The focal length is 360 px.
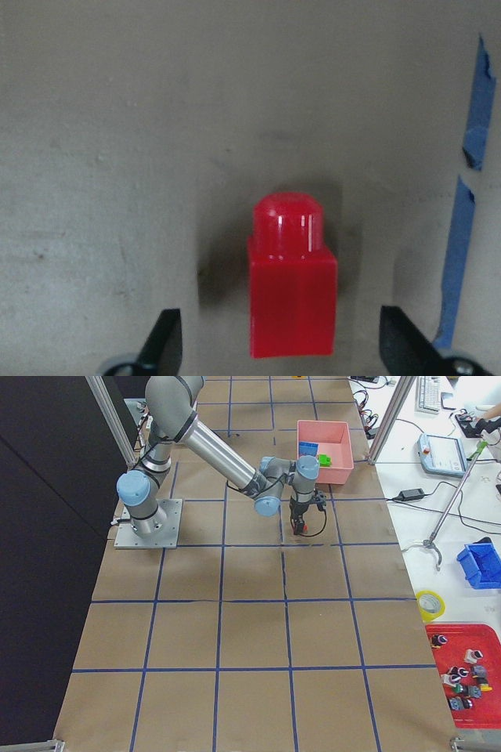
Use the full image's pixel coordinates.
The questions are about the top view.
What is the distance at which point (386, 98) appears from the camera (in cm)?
15.1

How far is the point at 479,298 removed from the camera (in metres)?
0.17

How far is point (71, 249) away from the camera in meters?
0.15

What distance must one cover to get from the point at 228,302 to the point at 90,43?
12.1cm

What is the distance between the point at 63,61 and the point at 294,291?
0.409 ft

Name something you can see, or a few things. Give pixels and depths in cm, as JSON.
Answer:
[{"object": "red brick", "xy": [292, 286], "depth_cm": 12.9}]

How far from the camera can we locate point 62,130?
146 millimetres

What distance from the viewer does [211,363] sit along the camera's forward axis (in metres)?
0.17

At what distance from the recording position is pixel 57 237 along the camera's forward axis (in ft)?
0.50

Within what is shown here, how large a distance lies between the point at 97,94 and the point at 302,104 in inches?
3.23

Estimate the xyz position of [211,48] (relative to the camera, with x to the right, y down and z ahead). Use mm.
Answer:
(-16, -55, 144)

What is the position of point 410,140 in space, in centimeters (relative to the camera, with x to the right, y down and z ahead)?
(6.7, -2.0, 15.4)

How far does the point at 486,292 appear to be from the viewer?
169mm

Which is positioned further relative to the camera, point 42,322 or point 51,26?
point 42,322

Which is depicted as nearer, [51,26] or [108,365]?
[51,26]

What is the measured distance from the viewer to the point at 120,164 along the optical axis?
0.491ft

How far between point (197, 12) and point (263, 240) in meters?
0.09
